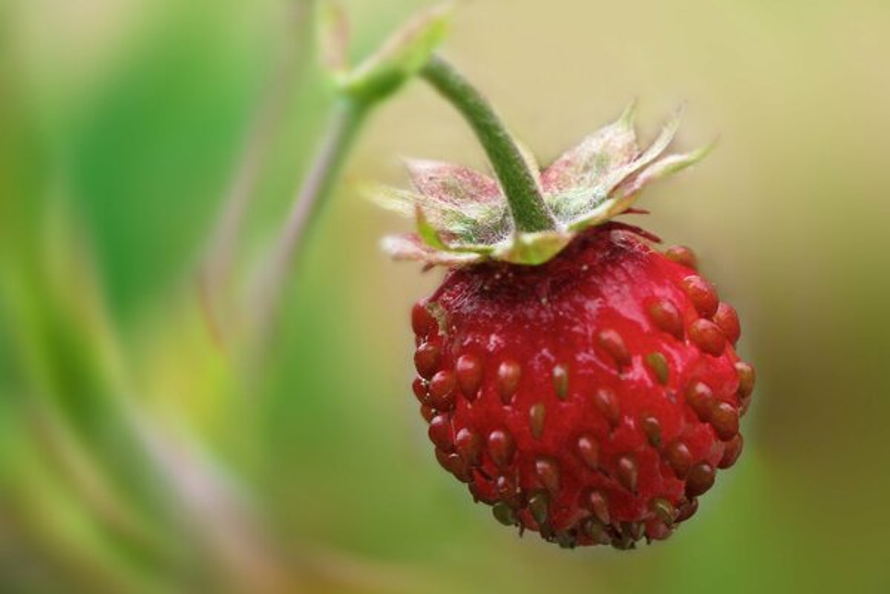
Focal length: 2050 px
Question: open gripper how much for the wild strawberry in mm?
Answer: 11

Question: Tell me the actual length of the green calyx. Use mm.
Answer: 12

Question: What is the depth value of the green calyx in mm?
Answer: 74

